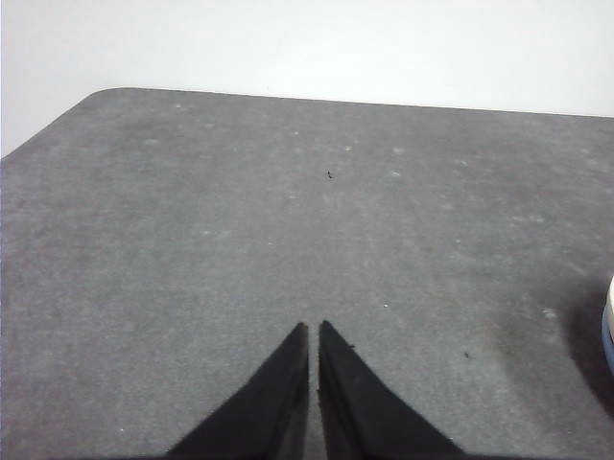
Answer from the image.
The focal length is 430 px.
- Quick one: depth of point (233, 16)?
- Approx. 64.8 centimetres
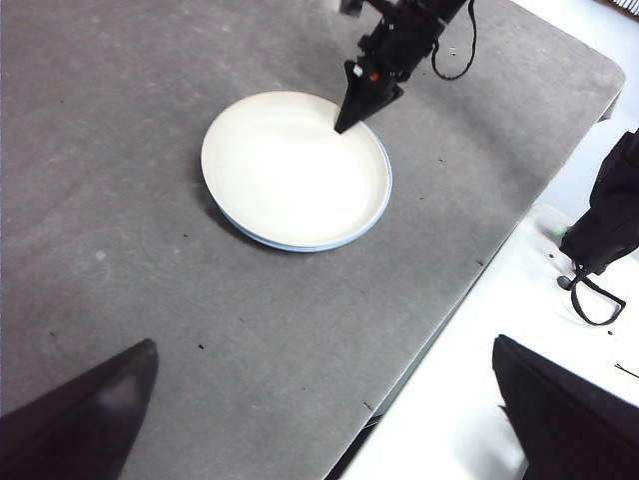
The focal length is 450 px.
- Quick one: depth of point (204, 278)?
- Approx. 44.7 centimetres
